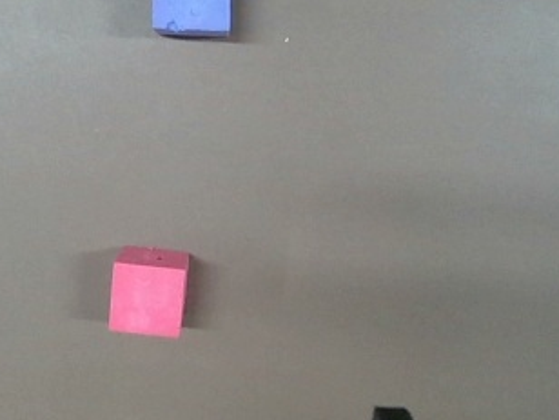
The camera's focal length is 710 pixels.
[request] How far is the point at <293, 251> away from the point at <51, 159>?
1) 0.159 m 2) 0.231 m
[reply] 2)
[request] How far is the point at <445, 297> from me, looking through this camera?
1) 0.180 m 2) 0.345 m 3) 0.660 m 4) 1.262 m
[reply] 3)
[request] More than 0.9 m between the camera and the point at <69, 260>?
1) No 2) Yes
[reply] 1)
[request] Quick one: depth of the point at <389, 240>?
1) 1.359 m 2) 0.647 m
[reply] 2)
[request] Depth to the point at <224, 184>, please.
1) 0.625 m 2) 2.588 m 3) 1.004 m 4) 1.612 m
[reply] 1)
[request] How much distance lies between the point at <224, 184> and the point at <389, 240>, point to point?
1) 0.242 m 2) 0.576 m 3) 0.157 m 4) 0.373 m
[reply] 3)
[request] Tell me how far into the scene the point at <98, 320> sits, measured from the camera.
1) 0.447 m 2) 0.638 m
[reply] 2)
